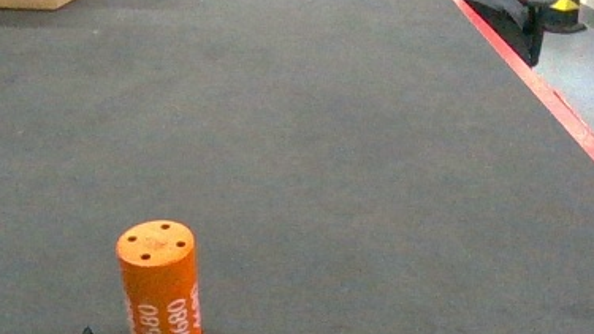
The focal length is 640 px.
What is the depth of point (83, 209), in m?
0.56
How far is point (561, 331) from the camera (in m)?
0.43
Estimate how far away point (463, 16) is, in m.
1.18
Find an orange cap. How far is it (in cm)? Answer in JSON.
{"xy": [159, 293], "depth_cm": 36.7}
